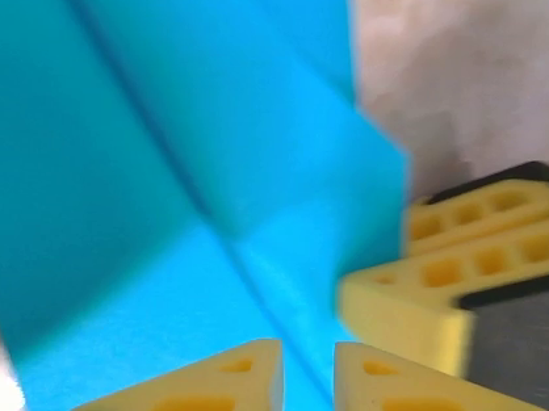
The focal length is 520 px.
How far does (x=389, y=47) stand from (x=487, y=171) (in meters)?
0.066

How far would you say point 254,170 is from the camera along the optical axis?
4.81 inches

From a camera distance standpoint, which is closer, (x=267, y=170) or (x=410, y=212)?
(x=267, y=170)

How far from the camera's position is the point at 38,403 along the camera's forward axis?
11.2cm

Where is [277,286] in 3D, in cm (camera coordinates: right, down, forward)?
(0.1, 2.0, 13.3)

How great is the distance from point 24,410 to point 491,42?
0.168 meters

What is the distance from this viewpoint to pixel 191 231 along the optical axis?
4.81 inches

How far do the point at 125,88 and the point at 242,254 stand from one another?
0.048m

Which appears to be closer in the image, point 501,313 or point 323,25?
point 501,313

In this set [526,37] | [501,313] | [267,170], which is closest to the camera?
[501,313]

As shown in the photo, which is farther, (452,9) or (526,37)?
(526,37)

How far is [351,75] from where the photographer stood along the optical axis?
0.138 m

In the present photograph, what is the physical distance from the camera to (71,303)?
0.365ft

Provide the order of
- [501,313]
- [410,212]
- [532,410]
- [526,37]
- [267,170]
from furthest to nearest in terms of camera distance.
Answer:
[526,37] > [410,212] > [267,170] > [501,313] > [532,410]

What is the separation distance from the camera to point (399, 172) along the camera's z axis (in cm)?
13.2

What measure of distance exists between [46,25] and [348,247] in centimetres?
8.4

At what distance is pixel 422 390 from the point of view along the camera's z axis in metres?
0.071

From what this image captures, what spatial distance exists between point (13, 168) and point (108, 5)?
3.6 centimetres

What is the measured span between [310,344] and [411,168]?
0.062 metres

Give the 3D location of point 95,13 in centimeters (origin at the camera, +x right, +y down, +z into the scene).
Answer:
(-3.5, -3.7, 10.0)

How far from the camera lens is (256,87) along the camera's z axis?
0.118 metres

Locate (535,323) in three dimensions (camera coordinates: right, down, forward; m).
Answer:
(0.054, 0.024, 0.104)

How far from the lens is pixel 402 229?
134 mm
